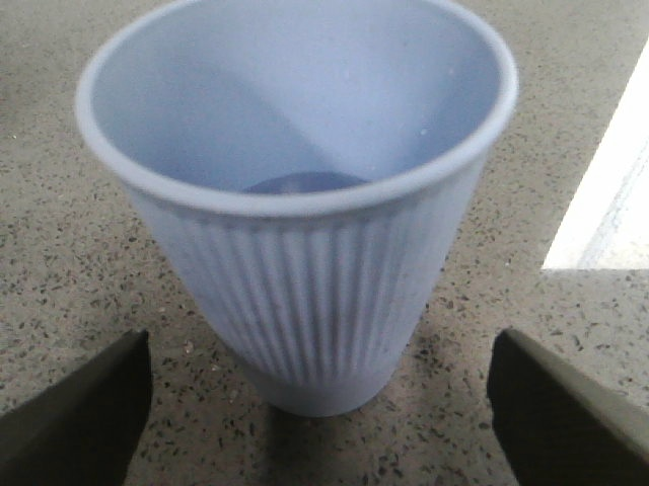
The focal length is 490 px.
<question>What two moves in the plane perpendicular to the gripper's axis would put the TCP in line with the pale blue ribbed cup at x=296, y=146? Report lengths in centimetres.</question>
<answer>1.0 centimeters left, 4.2 centimeters up</answer>
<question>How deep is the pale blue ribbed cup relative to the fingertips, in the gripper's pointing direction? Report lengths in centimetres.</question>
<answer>5.4 centimeters</answer>
